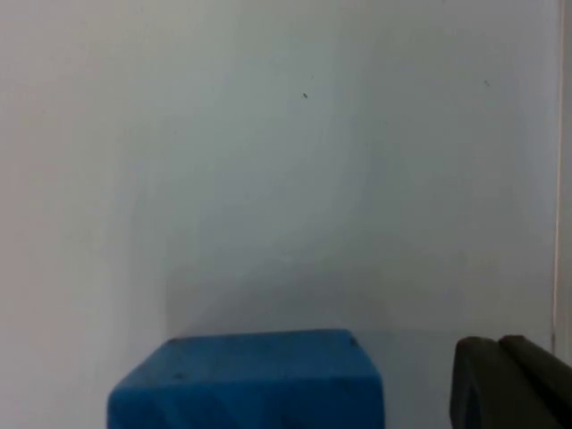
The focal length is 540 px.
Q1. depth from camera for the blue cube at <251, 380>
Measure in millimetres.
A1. 99

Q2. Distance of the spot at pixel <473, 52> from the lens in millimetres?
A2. 153

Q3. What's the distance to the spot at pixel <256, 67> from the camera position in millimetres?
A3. 154

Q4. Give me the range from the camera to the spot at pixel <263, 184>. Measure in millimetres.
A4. 153

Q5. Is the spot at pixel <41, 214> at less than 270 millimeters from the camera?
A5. Yes

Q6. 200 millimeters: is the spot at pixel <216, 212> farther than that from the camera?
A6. No

